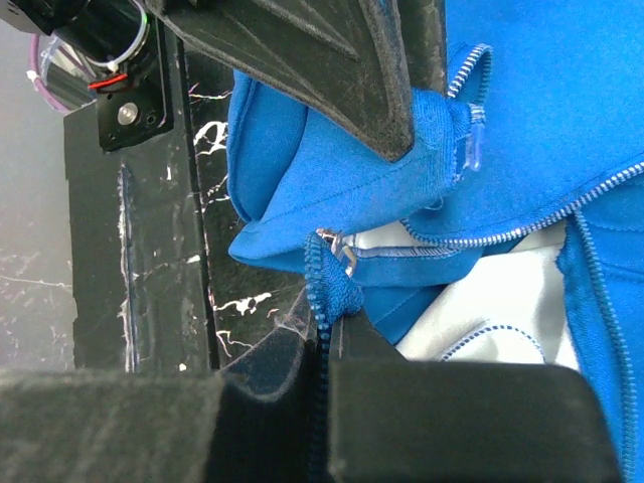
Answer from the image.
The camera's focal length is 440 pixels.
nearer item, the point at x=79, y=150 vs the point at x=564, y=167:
The point at x=564, y=167.
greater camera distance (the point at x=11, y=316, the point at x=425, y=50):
The point at x=11, y=316.
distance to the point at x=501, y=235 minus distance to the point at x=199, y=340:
-11 cm.
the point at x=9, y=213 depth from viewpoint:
41 cm.
